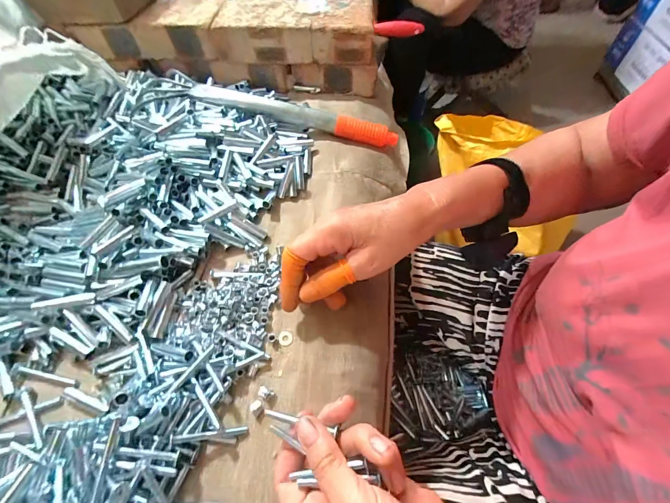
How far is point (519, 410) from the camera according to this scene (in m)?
0.324

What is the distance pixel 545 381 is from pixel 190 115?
47.4 centimetres

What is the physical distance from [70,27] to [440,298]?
2.262ft

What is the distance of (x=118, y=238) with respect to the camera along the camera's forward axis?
310 mm

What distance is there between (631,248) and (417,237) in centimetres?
15.3

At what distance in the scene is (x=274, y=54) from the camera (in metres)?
0.486

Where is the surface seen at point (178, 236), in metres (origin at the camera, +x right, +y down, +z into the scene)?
(-0.163, -0.016, 0.330)

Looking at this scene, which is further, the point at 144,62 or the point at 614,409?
the point at 144,62

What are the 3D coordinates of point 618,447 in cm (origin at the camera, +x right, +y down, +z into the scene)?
(20.2, 14.0, 22.6)

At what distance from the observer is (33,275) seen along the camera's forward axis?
0.303m

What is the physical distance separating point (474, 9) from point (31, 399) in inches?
48.73

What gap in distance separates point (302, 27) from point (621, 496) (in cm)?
59.8

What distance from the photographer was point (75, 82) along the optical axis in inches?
18.59

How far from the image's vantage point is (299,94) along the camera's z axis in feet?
1.769

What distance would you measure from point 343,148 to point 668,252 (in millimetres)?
335

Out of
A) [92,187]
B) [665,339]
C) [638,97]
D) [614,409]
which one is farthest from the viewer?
[92,187]

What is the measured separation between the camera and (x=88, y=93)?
0.464 metres

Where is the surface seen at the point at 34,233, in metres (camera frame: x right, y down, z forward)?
(-0.325, -0.019, 0.342)

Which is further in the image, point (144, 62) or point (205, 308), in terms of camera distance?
point (144, 62)

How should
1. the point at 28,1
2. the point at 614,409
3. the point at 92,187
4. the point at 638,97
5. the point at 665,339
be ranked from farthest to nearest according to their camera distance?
1. the point at 28,1
2. the point at 92,187
3. the point at 638,97
4. the point at 614,409
5. the point at 665,339

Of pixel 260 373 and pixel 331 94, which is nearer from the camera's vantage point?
pixel 260 373

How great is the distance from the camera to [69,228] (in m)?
0.355

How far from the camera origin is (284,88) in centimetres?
53.9
